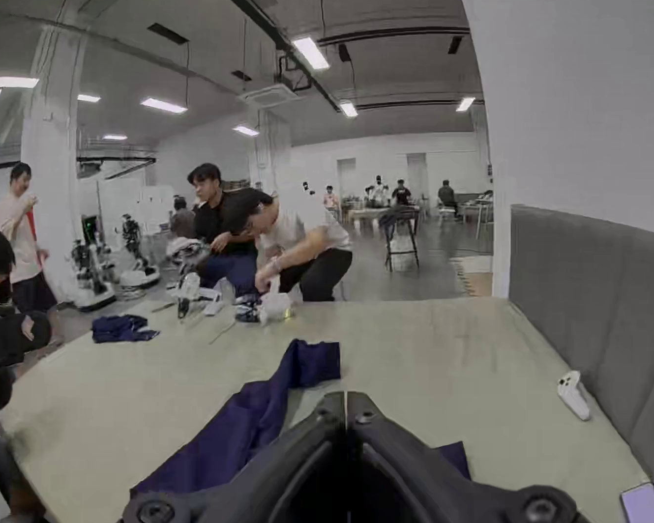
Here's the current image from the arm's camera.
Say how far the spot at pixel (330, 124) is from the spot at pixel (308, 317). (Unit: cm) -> 847.4 centimeters.
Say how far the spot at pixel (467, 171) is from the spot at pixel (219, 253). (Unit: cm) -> 784.8 centimeters.
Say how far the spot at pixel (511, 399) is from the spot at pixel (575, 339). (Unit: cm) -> 23.3 centimeters.
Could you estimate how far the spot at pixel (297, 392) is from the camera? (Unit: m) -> 0.616 meters.
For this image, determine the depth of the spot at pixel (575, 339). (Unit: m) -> 0.478 meters.
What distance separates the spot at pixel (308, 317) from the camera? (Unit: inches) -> 41.8 inches.
